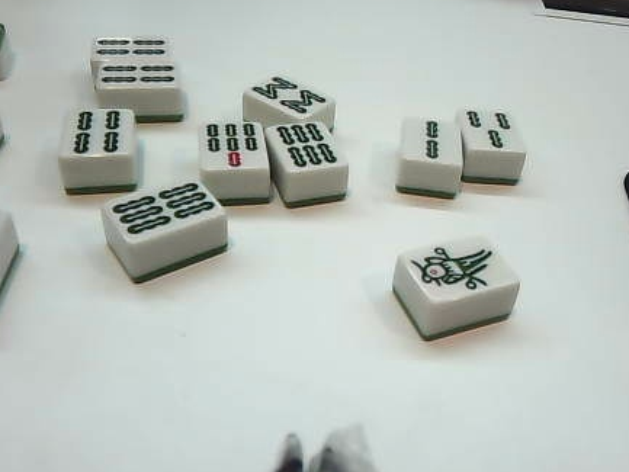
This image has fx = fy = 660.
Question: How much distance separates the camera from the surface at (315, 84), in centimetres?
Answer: I'd say 42.8 centimetres.

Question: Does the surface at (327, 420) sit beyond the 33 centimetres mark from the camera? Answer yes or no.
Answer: No

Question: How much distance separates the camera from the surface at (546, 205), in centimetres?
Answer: Depth: 34.2 centimetres.

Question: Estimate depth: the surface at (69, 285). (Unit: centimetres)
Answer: The surface at (69, 285) sits about 28.1 centimetres away.

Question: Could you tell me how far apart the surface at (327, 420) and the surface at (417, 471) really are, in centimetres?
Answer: That's roughly 3.6 centimetres.

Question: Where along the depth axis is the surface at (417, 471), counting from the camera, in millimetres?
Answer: The depth is 223 millimetres.

